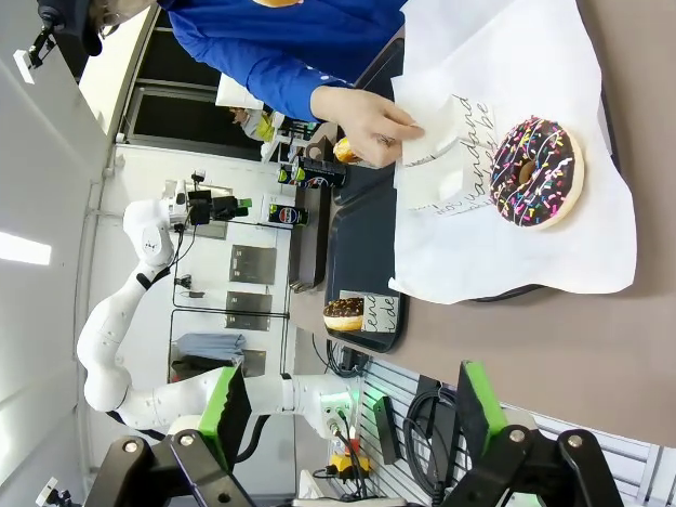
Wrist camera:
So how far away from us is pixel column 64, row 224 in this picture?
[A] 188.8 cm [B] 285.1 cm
B

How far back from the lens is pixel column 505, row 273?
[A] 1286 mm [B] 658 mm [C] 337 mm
C

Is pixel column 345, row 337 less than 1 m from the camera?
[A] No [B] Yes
B

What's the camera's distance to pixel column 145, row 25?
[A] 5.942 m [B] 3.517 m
B

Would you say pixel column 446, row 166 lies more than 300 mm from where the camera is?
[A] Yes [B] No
A

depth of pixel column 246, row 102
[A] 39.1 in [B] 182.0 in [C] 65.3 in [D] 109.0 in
D

